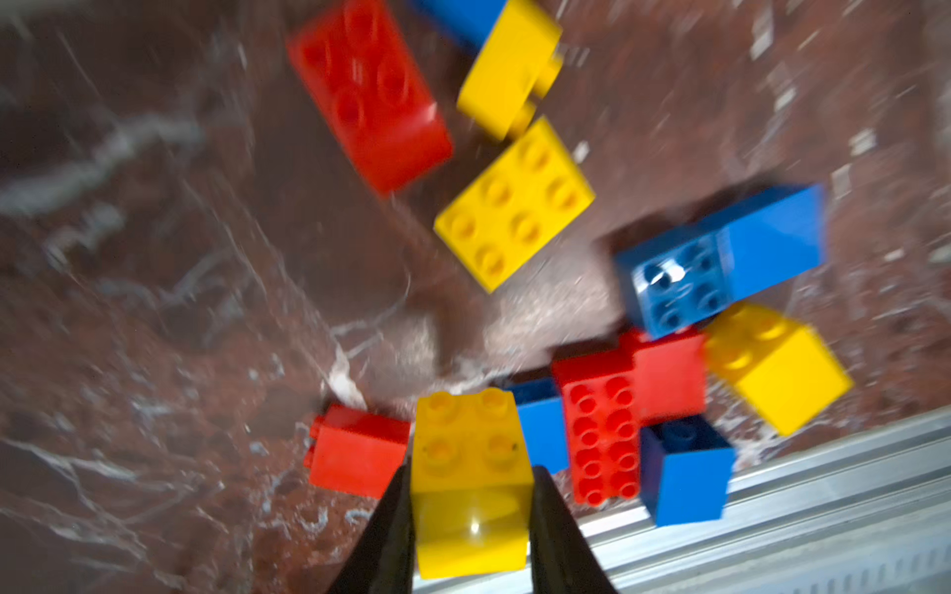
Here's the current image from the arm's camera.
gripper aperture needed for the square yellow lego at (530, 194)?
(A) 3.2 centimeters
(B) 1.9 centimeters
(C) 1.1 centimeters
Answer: A
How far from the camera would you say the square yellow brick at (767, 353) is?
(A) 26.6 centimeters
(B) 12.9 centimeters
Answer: B
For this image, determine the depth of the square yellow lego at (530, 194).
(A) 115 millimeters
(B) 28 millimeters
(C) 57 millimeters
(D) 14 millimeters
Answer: A
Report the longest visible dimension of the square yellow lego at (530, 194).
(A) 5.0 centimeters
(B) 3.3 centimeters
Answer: A
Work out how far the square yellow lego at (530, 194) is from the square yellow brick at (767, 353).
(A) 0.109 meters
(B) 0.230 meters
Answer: A
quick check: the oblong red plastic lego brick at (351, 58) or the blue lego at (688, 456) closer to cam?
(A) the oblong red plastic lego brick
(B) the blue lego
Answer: A
